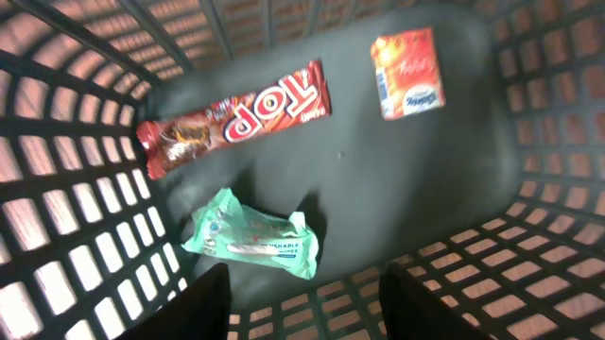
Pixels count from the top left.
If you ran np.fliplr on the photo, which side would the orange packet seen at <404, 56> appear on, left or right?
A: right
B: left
B
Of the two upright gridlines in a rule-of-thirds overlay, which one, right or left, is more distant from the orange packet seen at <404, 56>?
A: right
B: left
B
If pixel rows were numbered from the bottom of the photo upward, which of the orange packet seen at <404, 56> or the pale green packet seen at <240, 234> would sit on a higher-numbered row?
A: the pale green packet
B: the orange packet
B
